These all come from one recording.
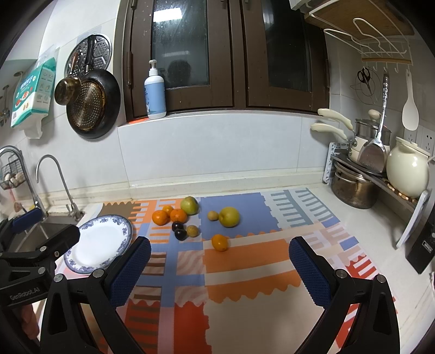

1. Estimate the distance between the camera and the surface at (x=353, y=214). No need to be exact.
0.39 m.
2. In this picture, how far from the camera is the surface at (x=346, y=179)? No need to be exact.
0.41 m.
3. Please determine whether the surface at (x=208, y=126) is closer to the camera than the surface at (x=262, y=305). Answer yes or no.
No.
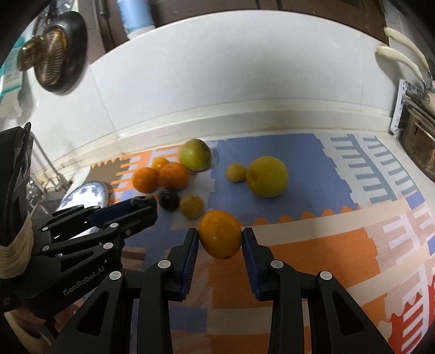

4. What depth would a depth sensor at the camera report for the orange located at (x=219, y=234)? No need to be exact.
0.12 m.
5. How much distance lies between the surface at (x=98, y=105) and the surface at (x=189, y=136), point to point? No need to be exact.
0.24 m.
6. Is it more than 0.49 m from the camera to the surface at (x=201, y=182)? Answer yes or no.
No.
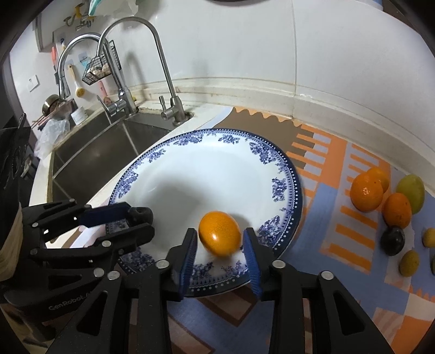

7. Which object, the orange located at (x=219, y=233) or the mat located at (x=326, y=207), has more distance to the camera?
The mat.
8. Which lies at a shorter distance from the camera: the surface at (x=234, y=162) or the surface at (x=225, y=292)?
The surface at (x=225, y=292).
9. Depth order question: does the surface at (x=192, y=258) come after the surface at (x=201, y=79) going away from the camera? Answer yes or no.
No.
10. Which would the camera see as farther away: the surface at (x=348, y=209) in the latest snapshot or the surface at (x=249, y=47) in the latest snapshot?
The surface at (x=249, y=47) in the latest snapshot.
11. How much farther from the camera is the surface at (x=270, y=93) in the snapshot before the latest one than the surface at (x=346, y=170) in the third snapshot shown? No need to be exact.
0.10 m.
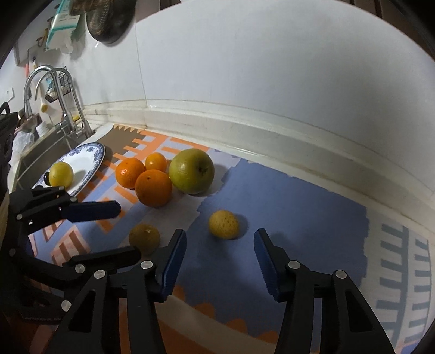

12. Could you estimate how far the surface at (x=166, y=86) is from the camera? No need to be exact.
0.25 m.
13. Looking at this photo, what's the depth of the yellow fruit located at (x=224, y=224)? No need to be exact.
0.14 m.
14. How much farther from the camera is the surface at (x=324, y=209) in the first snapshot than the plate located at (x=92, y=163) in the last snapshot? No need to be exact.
0.18 m.
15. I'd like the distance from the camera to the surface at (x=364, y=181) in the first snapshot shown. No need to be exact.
0.37 m.
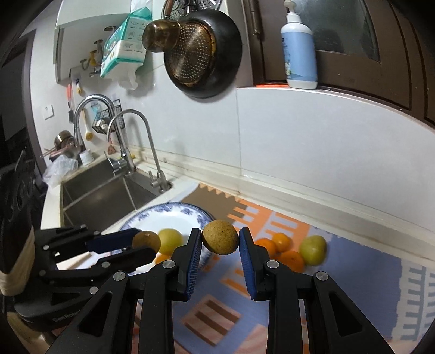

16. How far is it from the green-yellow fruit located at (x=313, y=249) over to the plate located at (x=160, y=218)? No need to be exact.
0.31 m.
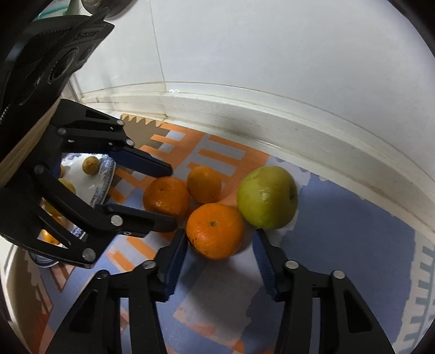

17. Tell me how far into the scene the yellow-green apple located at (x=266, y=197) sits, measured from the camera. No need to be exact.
0.10 m.
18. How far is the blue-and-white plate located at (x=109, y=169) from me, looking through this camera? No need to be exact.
0.18 m.
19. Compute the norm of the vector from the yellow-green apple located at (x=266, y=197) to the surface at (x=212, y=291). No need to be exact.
0.08 m.
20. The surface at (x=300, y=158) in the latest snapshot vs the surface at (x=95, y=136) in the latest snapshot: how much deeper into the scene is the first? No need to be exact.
0.09 m.
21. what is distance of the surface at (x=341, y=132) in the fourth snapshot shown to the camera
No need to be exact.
0.17 m.
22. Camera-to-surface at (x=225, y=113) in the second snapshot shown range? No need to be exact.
0.30 m.
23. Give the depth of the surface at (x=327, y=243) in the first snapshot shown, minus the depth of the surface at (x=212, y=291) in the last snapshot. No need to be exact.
0.21 m.
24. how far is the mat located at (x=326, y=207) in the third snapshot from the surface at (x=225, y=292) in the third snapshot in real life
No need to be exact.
0.12 m.
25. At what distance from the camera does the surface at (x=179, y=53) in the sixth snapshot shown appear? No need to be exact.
0.17 m.
